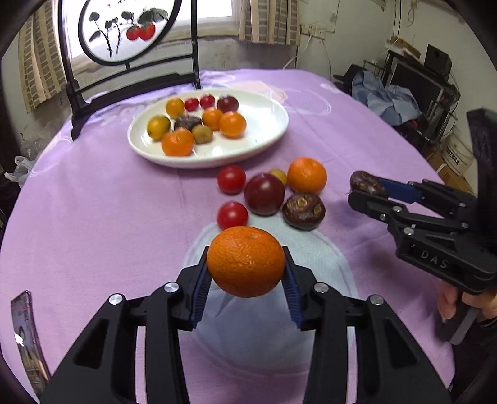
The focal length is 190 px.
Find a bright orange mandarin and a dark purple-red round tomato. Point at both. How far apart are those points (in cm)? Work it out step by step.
Bright orange mandarin: pixel (307, 175), depth ~ 19.4 cm
Dark purple-red round tomato: pixel (264, 194), depth ~ 17.7 cm
Gap in the image plane ~ 5.3 cm
Depth gap = 19.4 - 17.7 = 1.7 cm
Straight-line distance = sqrt(gap in the image plane**2 + depth gap**2) = sqrt(5.3**2 + 1.7**2) = 5.6 cm
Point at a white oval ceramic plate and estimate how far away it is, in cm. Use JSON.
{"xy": [266, 124], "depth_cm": 29.7}
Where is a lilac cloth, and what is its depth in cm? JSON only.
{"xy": [93, 199], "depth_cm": 19.8}
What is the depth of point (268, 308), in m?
0.140
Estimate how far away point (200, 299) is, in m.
0.079
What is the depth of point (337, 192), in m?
0.223
